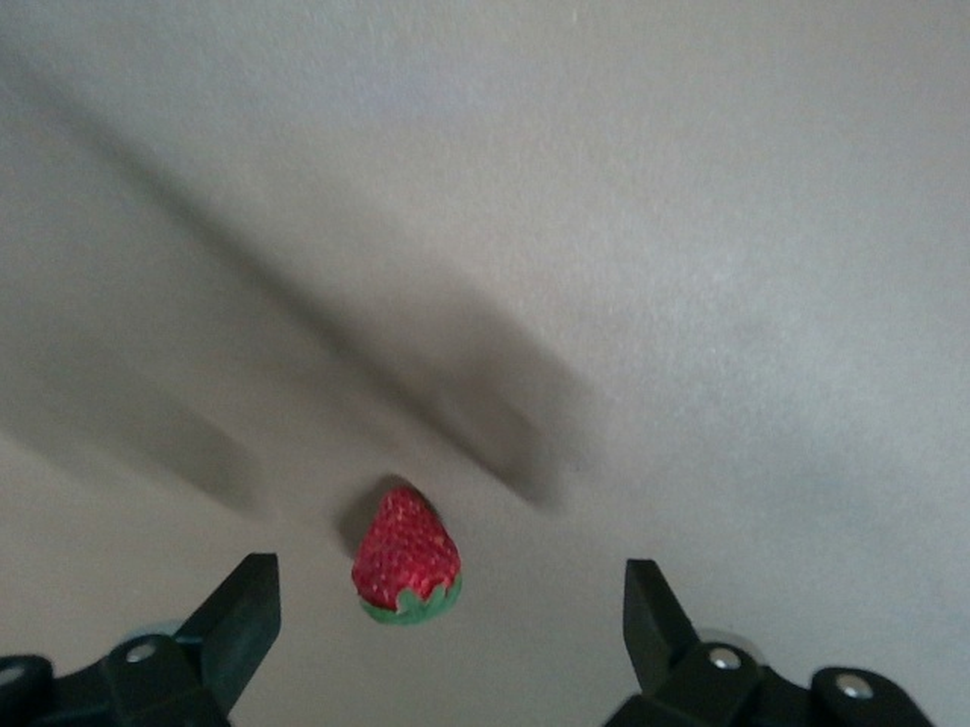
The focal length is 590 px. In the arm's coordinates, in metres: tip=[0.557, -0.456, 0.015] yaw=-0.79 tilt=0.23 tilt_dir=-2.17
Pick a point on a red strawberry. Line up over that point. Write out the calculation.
Red strawberry: pixel (405, 574)
Going straight down, the gripper lands at: (452, 591)
Offset right in the image: about -0.013 m
Offset up in the image: about 0.010 m
Image right, in the arm's axes = (cos(yaw), sin(yaw)) = (cos(-0.79), sin(-0.79)) = (0.704, -0.710)
Image up, in the arm's axes = (-sin(yaw), cos(yaw)) = (0.710, 0.704)
Move = offset right * image right + offset up * image up = -0.013 * (0.704, -0.710) + 0.010 * (0.710, 0.704) = (-0.002, 0.016) m
Goal = tip + move = (0.557, -0.456) + (-0.002, 0.016) = (0.555, -0.440) m
Distance to move = sqrt((-0.002)^2 + 0.016^2) = 0.016 m
Already lined up (within 0.02 m)? 0.016 < 0.02, so yes
